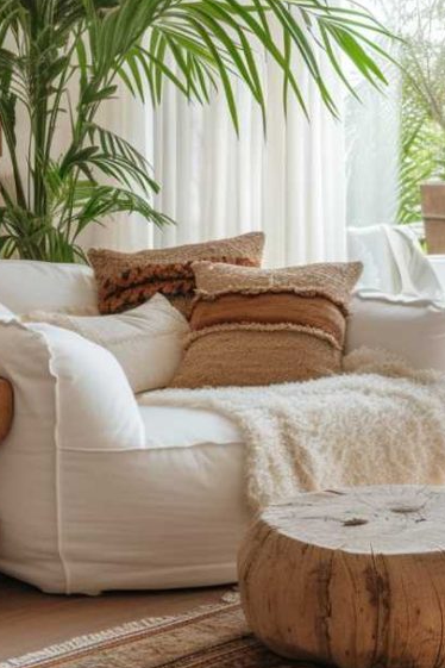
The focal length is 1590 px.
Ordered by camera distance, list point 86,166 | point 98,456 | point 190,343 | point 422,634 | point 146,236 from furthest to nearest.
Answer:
1. point 146,236
2. point 86,166
3. point 190,343
4. point 98,456
5. point 422,634

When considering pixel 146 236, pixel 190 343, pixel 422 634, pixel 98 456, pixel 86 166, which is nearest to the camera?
pixel 422 634

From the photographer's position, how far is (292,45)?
5.25 metres

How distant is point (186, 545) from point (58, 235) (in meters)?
1.62

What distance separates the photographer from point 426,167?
5.22 meters

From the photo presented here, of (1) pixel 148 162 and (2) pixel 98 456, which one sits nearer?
(2) pixel 98 456

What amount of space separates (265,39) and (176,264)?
2.35ft

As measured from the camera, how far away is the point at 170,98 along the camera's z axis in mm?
5604

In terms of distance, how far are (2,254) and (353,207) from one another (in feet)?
4.04

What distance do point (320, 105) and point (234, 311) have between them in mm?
1382

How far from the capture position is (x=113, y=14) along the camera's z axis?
4.59m

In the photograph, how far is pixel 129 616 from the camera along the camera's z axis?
11.1ft

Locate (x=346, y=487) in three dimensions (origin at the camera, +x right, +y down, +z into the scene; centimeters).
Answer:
(27, 33, 347)

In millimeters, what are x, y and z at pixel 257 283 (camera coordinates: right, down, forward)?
(91, -129, 4103)

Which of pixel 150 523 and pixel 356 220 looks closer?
pixel 150 523

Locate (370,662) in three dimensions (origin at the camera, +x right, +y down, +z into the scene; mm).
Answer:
(261, 578, 2831)

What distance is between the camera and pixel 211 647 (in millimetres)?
3134

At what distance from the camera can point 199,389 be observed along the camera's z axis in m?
3.92

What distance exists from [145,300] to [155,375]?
256mm

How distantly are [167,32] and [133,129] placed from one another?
99cm

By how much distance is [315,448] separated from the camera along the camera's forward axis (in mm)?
3601

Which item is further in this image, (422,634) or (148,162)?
(148,162)

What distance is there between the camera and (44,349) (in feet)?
11.4
